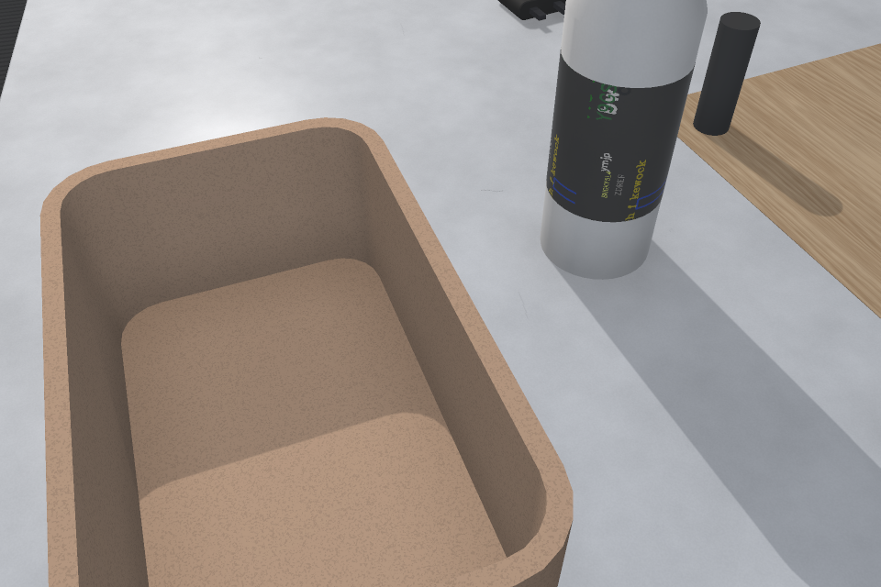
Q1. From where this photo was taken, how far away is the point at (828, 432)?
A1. About 348 mm

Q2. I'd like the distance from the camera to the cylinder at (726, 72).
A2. About 475 mm

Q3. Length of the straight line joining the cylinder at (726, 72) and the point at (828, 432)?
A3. About 233 mm

